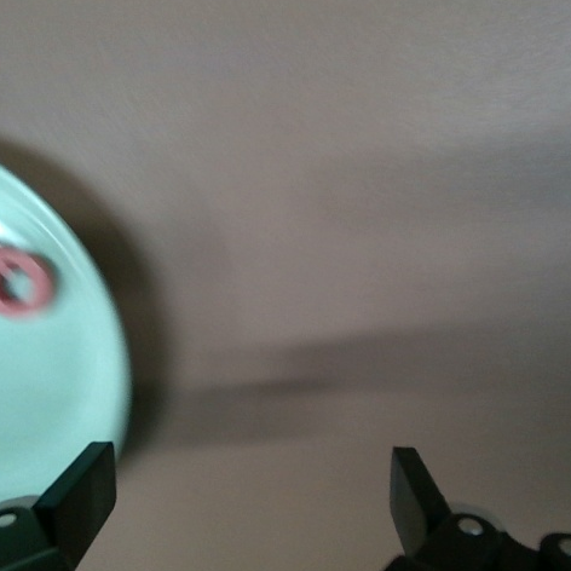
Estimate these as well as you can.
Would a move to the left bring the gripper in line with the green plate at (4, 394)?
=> Yep.
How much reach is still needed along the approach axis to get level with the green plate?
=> 2.7 in.
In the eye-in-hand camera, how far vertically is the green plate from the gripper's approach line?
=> Up by 0.2 in.
